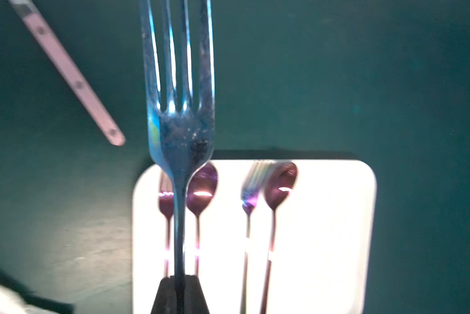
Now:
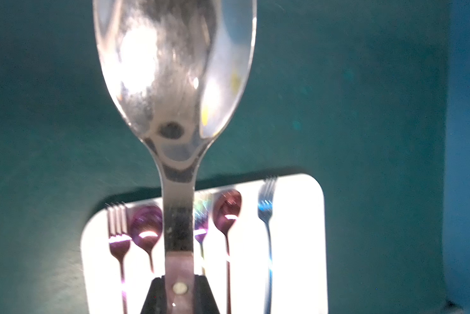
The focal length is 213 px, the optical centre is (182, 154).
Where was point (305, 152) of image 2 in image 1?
[360, 140]
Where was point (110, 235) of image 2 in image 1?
[161, 192]
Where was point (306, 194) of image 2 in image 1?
[357, 182]
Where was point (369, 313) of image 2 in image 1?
out of view
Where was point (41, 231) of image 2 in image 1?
[93, 175]
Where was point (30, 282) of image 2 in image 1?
[76, 228]
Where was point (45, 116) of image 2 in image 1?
[112, 54]
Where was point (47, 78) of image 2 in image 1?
[118, 12]
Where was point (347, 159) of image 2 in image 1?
[400, 154]
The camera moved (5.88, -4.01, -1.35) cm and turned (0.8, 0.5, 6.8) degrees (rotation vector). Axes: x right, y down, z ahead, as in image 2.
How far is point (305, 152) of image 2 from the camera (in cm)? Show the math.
Same point in image 1: (360, 140)
Lens distortion: small
Without the rotation = (360, 140) rotated by (-0.8, -0.5, -6.8) degrees = (354, 122)
Disparity in x = 354 − 305 = 49 px
Pixels from centre = 354 − 182 = 172 px
Depth = (focal length × move right − pixels from centre × move ahead) ÷ disparity = (213 × 5.88 − 172 × (-1.35)) ÷ 49 = (1252.44 − (-232.2)) ÷ 49 = 1484.64 ÷ 49 = 30.3 cm
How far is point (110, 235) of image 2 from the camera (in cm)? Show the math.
Same point in image 1: (161, 192)
Lens distortion: small, but non-square pixels can throw off triangulation
Depth by eye ≈ 22.9 cm
